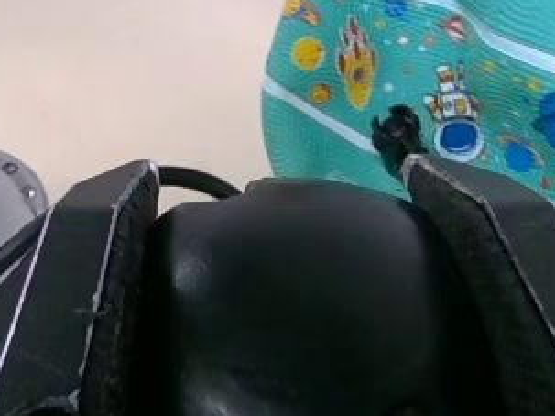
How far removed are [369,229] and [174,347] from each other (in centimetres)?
2.5

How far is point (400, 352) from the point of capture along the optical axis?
0.234ft

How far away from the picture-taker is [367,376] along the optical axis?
2.75 inches

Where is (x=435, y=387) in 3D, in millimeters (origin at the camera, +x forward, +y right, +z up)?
(71, 15, -17)

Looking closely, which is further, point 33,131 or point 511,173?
point 33,131

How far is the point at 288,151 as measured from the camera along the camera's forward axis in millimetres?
293

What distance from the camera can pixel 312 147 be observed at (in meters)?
0.287

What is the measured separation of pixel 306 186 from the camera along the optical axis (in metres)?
0.089

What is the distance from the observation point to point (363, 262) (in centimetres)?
7.7

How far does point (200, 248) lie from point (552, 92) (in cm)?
19.1

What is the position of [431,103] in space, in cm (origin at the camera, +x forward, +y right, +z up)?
(27.5, 5.8, 4.0)

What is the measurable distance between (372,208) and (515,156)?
0.600 feet

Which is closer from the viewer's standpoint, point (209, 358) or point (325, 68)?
point (209, 358)

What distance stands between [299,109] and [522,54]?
0.088 metres

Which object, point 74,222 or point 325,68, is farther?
point 325,68

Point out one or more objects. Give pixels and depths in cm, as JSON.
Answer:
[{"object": "black T-handle", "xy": [275, 361], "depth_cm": 7.0}]

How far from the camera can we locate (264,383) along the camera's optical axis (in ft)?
0.227

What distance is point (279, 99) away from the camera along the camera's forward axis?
29.5 centimetres
